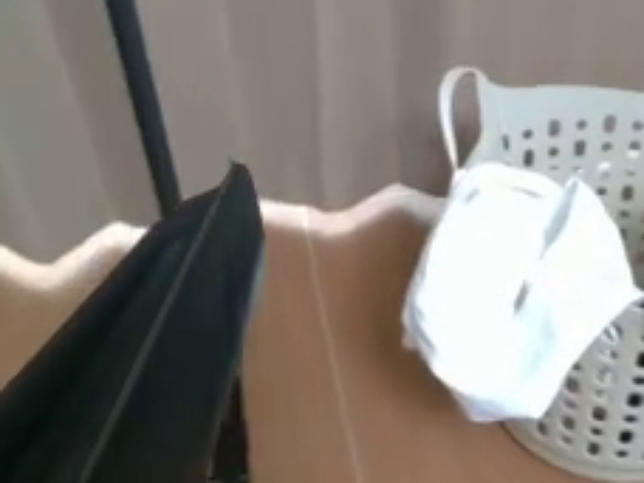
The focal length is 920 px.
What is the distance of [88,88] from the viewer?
4.215ft

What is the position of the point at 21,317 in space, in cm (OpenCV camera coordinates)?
(-38.9, 10.3, 134.0)

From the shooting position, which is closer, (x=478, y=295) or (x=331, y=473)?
(x=478, y=295)

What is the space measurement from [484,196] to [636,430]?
303 millimetres

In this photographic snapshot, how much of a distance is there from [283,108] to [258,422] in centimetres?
43.7

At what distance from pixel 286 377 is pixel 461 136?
1.258 feet

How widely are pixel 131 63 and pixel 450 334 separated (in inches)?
14.37

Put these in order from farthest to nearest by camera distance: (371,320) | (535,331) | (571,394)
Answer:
(371,320), (571,394), (535,331)

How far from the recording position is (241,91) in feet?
4.348

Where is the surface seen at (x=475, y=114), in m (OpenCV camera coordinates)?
(0.191, -0.156, 1.116)

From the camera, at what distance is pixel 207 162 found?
4.423 feet

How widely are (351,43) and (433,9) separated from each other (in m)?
0.119

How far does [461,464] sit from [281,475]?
8.25 inches

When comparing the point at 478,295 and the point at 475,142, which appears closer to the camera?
the point at 478,295

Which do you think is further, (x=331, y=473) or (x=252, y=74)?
(x=252, y=74)

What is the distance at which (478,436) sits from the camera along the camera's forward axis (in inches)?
43.52

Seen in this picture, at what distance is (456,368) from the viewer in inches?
33.73

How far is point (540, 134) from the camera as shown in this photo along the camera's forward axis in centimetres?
109.5

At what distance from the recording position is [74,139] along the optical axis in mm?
1329

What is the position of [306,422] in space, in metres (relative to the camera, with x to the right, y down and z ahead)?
(-0.013, 0.222, 1.152)

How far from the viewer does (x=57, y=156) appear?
132.5cm

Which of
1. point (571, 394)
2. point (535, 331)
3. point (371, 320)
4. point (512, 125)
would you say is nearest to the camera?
point (535, 331)

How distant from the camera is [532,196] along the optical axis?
896mm
